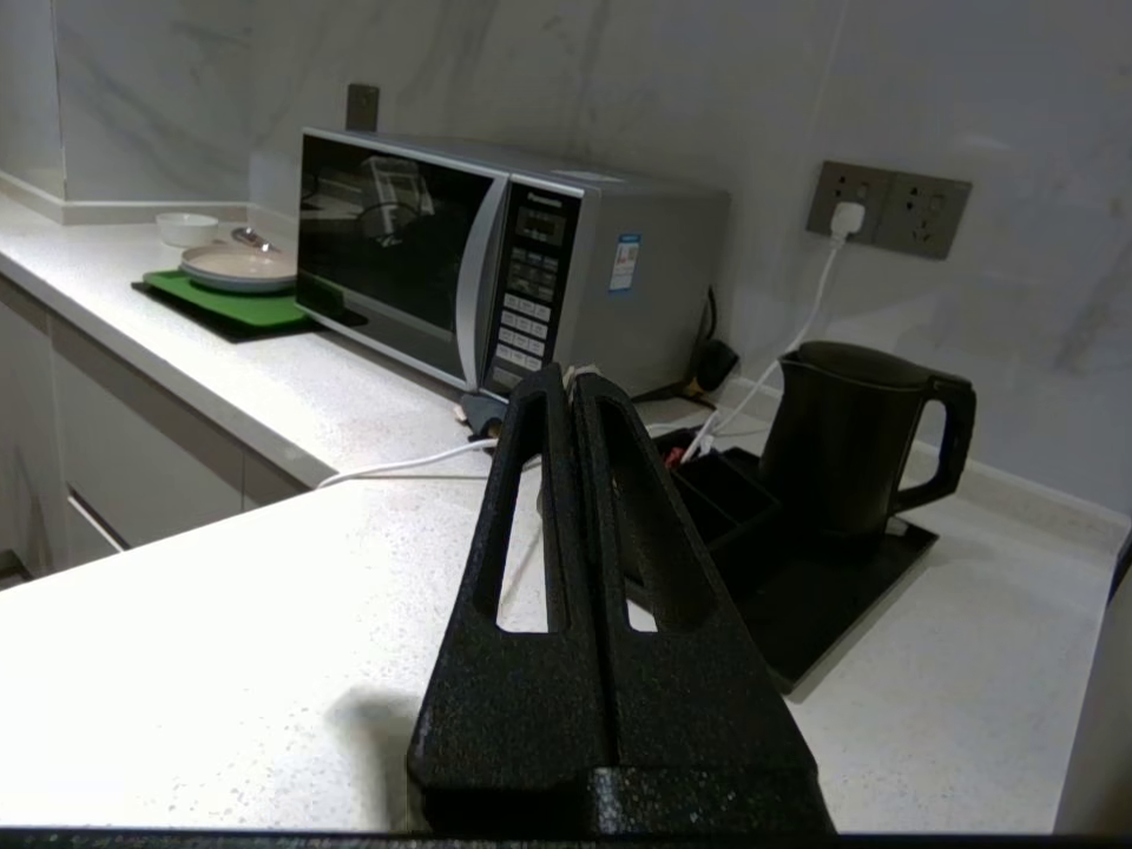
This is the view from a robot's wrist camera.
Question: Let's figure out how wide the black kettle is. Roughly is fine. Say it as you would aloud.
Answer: Eighteen centimetres

